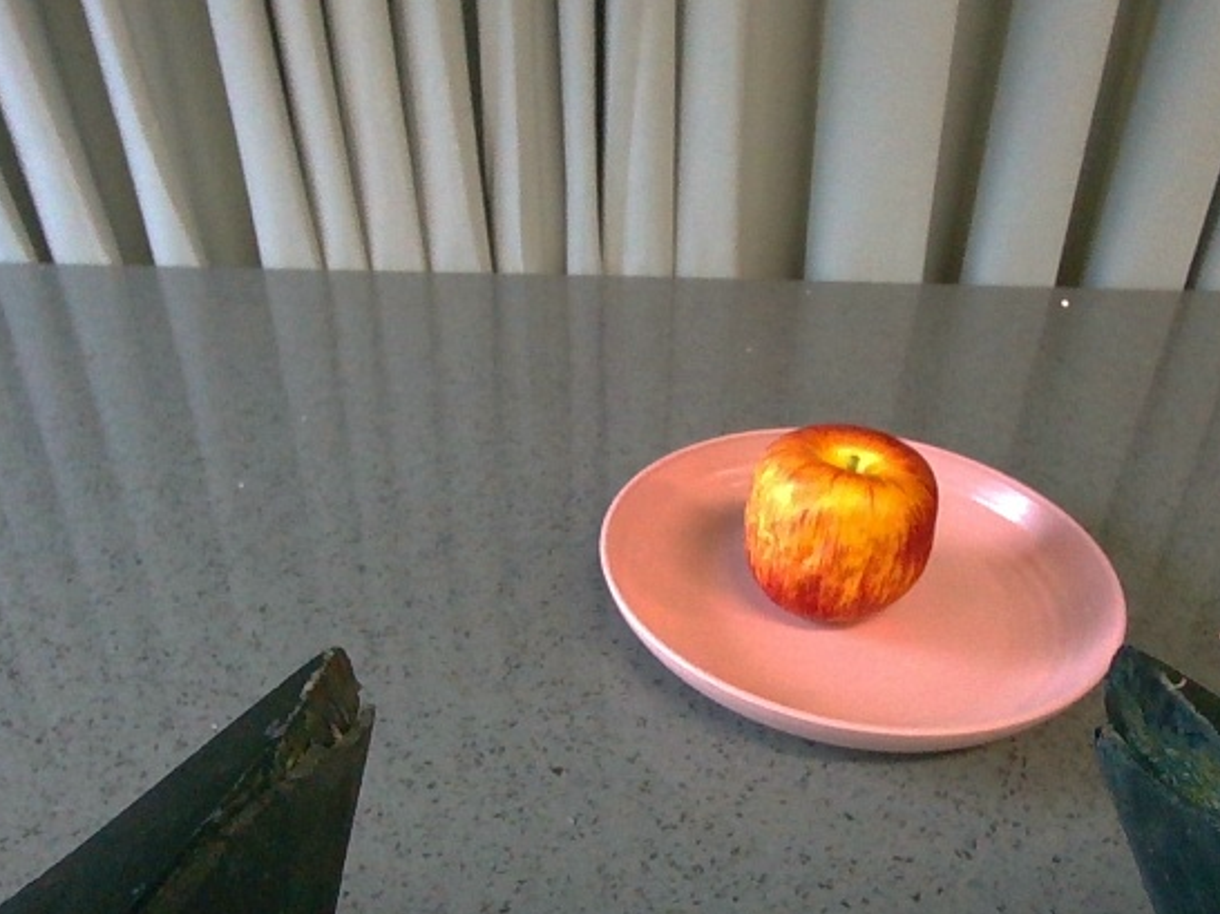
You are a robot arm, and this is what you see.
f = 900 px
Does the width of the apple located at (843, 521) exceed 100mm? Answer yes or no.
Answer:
no
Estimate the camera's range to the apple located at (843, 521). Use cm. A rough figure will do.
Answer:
approx. 30cm
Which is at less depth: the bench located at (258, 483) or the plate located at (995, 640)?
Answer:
the plate
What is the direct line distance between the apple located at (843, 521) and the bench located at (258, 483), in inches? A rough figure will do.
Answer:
approx. 11in
